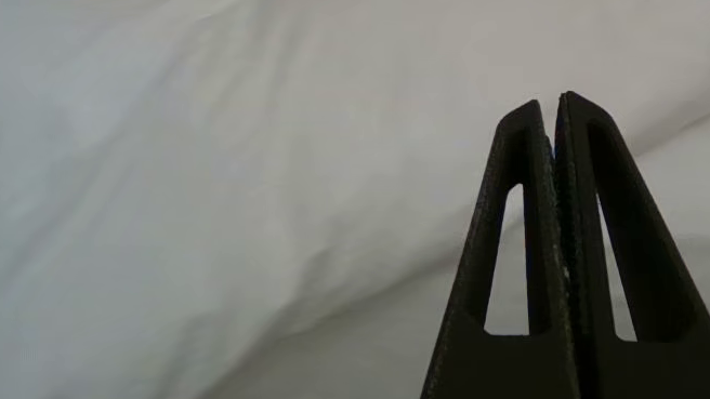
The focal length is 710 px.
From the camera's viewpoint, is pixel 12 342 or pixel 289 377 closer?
pixel 12 342

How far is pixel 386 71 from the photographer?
1.735ft

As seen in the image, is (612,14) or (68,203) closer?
(68,203)

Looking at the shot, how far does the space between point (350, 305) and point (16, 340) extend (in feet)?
0.658

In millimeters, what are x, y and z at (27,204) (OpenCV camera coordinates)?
(-199, 2, 484)

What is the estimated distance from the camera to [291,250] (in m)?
0.476

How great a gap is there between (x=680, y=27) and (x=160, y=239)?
480 millimetres

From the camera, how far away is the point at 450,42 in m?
0.550

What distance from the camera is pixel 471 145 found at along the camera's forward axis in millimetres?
509

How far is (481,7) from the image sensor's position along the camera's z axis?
585 mm

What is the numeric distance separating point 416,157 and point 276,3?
0.608ft

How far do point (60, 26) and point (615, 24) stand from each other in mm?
448

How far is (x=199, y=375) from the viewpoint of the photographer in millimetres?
482

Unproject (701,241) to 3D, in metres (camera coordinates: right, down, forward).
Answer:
(0.295, 0.037, 0.564)

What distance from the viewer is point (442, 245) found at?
505 millimetres

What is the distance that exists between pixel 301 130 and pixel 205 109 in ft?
0.216

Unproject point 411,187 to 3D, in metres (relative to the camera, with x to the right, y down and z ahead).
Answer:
(0.041, -0.009, 0.495)

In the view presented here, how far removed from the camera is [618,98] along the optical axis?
1.799ft

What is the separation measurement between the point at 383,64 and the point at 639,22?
10.16 inches

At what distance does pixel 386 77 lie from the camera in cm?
52.6
